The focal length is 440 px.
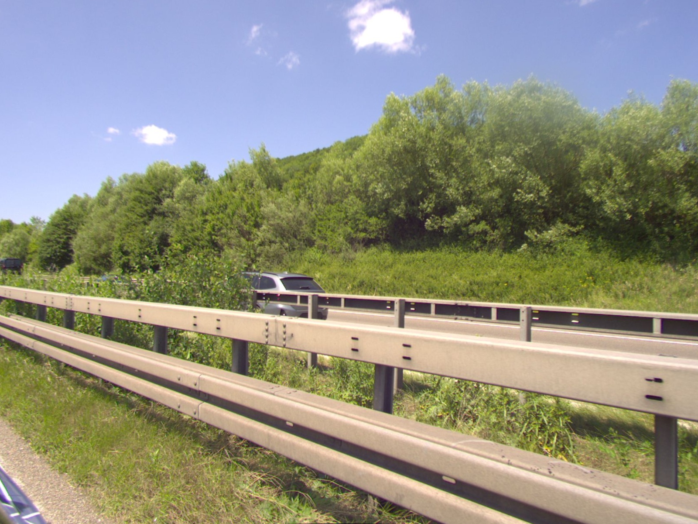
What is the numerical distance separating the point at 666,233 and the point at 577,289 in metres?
5.92

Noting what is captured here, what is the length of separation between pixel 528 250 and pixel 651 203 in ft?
19.8

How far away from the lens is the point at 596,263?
21.7 metres

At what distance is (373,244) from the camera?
109ft

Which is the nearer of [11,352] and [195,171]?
[11,352]

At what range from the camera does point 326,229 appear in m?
35.3

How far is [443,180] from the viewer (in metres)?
26.6

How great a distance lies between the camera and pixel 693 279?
1958 centimetres

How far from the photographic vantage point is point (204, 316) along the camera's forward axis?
19.3ft

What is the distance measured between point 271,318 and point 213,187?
50510 mm

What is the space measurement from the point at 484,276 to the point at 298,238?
667 inches

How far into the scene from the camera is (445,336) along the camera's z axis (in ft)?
35.7

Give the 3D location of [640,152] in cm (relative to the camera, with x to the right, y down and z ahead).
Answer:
(1324, -484, 2001)

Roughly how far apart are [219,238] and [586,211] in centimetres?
3104

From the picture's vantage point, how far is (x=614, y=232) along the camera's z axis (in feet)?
78.7

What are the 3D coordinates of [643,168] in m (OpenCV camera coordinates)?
(14.05, -4.32, 21.06)

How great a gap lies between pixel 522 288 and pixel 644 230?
6.98 m

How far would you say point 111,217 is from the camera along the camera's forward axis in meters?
61.9

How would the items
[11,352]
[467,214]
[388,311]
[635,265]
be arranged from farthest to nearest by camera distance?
[467,214], [635,265], [11,352], [388,311]

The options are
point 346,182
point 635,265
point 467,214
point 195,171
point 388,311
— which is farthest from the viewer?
point 195,171

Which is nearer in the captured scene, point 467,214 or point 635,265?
point 635,265

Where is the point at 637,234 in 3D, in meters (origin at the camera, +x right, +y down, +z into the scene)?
(14.95, -1.39, 22.84)

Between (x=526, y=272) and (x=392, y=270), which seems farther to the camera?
(x=392, y=270)
